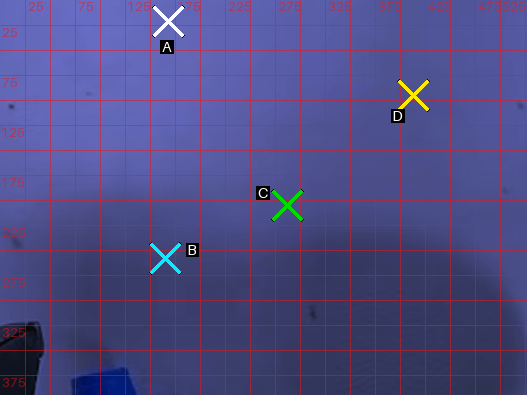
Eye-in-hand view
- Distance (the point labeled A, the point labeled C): 4.2 centimetres
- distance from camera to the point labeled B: 12.2 centimetres
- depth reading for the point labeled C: 12.2 centimetres
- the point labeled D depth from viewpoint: 12.5 centimetres
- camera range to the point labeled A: 13.5 centimetres
